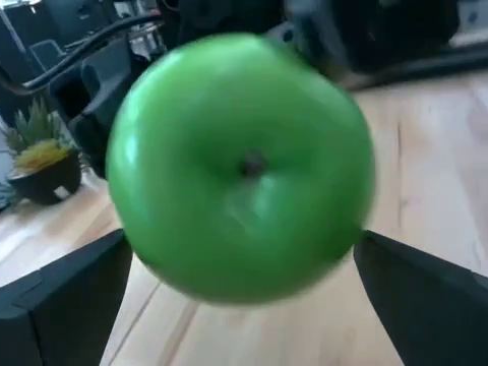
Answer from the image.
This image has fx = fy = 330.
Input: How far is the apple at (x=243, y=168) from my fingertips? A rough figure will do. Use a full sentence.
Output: The distance separating the apple at (x=243, y=168) from the fingertips is 0.03 meters.
